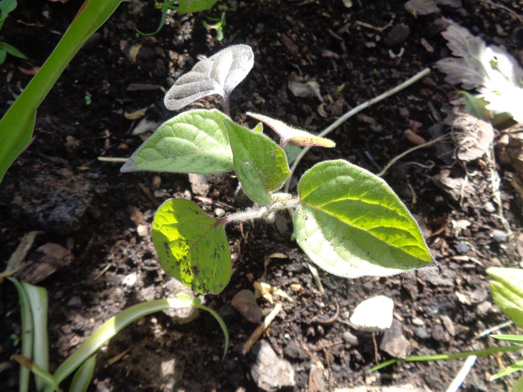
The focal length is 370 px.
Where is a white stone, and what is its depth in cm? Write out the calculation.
Pixel: (373, 314)
Endpoints: (352, 324), (393, 305)
Apparent size = √((393 − 352)² + (324 − 305)²) = 45 px
Actual size ≈ 1.8 cm
Distance from the camera = focal length × actual size / apparent size = 370 × 1.8 / 45 = 14.8 cm
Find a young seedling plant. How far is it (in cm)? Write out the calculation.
Pixel: (260, 164)
Endpoints: (152, 136), (435, 264)
Apparent size = √((435 − 152)² + (264 − 136)²) = 311 px
Actual size ≈ 9.6 cm
Distance from the camera = focal length × actual size / apparent size = 370 × 9.6 / 311 = 11.4 cm
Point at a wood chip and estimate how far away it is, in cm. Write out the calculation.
Pixel: (261, 329)
Endpoints: (241, 354), (281, 304)
Apparent size = √((281 − 241)² + (354 − 304)²) = 64 px
Actual size ≈ 2.5 cm
Distance from the camera = focal length × actual size / apparent size = 370 × 2.5 / 64 = 14.5 cm
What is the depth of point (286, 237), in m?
0.164
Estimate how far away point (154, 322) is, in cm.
13.9
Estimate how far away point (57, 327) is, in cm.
13.0
